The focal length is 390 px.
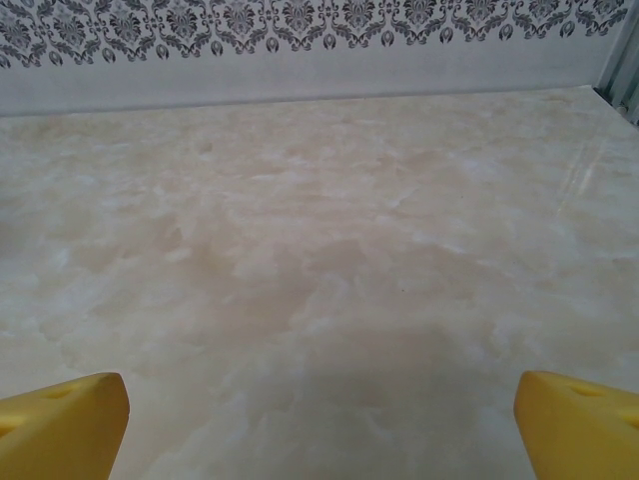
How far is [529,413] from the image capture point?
8.9 cm

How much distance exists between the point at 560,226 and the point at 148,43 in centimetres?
42.3

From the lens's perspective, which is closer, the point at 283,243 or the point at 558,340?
the point at 558,340

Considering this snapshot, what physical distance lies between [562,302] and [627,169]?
154 millimetres

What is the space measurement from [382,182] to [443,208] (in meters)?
0.051

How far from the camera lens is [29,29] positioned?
40.5 cm

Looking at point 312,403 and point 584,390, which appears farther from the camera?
point 312,403

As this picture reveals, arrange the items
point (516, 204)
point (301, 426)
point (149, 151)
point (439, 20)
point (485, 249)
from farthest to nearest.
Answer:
1. point (439, 20)
2. point (149, 151)
3. point (516, 204)
4. point (485, 249)
5. point (301, 426)

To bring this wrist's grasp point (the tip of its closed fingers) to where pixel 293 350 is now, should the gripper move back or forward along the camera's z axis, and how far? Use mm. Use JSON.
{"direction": "forward", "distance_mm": 108}

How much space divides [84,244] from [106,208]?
0.039 m

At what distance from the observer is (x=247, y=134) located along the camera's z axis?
14.25 inches

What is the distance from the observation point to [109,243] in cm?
26.7

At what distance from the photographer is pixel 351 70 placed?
1.393 ft

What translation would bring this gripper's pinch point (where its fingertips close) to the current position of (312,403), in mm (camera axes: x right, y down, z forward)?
(-4, 38, 88)

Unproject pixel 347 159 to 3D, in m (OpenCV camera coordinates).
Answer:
(0.023, -0.069, 0.322)

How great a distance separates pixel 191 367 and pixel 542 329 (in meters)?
0.181

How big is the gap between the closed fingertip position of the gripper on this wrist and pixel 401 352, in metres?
0.113

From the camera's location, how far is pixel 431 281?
22.7 centimetres

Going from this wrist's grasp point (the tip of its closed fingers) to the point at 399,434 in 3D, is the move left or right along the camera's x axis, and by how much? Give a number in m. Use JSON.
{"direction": "right", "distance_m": 0.034}

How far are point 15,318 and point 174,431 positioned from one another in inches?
5.09

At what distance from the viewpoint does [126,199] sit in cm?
30.2

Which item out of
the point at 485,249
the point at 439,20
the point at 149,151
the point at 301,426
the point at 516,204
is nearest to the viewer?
the point at 301,426

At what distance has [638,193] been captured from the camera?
0.271 metres

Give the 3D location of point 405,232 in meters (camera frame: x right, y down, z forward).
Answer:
(0.056, -0.008, 0.258)

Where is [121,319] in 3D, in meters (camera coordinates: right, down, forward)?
(-0.113, 0.043, 0.222)

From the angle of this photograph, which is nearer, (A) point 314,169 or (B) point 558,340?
(B) point 558,340

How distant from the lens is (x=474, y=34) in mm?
398
